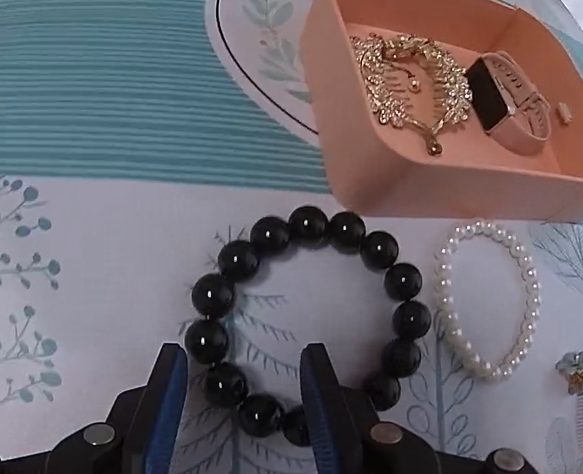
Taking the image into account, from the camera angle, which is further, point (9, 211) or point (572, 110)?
point (572, 110)

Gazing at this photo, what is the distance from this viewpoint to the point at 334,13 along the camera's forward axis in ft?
0.554

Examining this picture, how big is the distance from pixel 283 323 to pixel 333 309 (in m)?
0.023

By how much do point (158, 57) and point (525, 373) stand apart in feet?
0.827

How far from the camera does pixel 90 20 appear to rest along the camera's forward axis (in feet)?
0.629

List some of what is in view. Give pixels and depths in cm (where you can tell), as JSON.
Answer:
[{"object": "pink watch", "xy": [507, 107], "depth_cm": 21.5}, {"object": "white pearl bracelet", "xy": [490, 300]}, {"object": "black bead bracelet", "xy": [304, 317]}]

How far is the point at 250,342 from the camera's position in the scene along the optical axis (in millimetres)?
156

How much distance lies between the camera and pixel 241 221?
6.81 inches

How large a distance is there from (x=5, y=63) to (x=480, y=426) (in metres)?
0.301

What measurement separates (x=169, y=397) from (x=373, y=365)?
98 mm

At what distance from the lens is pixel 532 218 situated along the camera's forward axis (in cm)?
22.1

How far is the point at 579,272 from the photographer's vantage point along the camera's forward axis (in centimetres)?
22.6

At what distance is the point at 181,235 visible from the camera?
16.3 centimetres

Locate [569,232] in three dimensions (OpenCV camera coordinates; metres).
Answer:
(0.187, -0.003, 0.235)

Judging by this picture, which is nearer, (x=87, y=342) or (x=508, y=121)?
(x=87, y=342)

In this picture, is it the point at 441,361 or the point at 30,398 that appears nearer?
the point at 30,398

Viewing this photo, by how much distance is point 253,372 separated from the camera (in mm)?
152

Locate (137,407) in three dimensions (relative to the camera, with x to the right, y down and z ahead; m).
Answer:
(-0.034, 0.038, 0.083)
